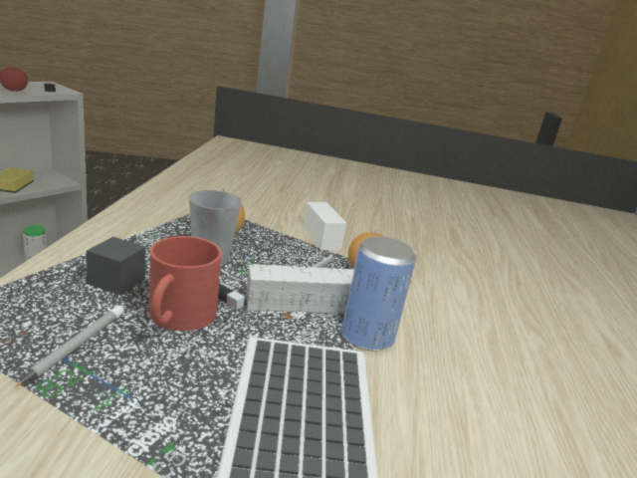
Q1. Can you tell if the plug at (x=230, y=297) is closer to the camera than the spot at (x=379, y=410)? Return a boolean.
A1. False

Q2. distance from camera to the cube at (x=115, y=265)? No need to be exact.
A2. Its depth is about 0.61 m.

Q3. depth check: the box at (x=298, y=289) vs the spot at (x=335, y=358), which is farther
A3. My answer is the box at (x=298, y=289).

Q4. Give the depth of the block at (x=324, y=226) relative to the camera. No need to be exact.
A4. That's 0.82 m.

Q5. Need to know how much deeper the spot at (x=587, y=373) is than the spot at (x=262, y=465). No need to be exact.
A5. 0.22 m.

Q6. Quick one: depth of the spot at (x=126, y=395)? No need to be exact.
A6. Its depth is about 0.48 m.

